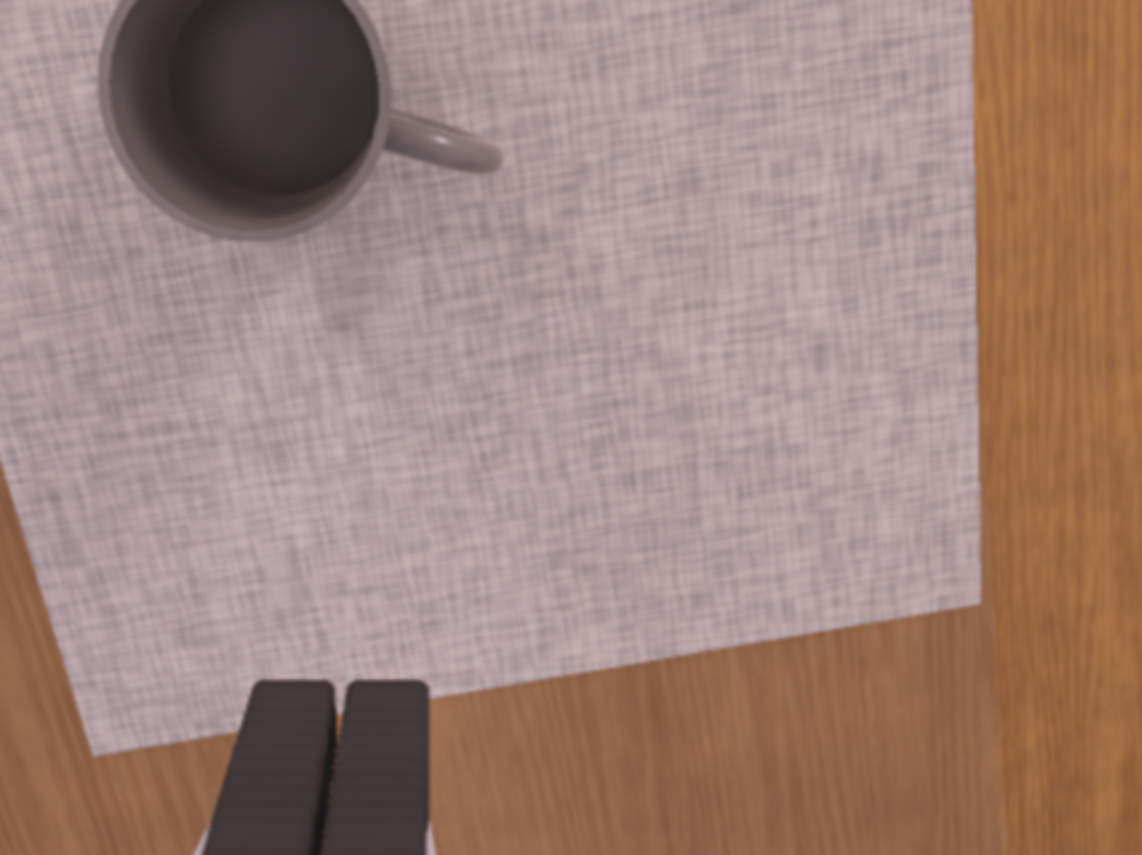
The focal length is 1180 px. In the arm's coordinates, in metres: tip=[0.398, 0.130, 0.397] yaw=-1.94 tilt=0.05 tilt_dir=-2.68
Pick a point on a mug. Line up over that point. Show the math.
Mug: at (256, 92)
Where the gripper would land: (374, 270)
Offset right in the picture ≈ -0.039 m
Offset up in the picture ≈ 0.060 m
Picture right, in the arm's axes = (cos(yaw), sin(yaw)) = (cos(-1.94), sin(-1.94)) = (-0.361, -0.933)
Picture up, in the arm's axes = (-sin(yaw), cos(yaw)) = (0.933, -0.361)
Move = offset right × picture right + offset up × picture up = -0.039 × (-0.361, -0.933) + 0.060 × (0.933, -0.361) = (0.070, 0.015) m
Goal = tip + move = (0.398, 0.130) + (0.070, 0.015) = (0.468, 0.145) m
Length of the move = √(0.070² + 0.015²) = 0.072 m
Lined up before the move (within 0.02 m)? 0.072 ≥ 0.02, so no
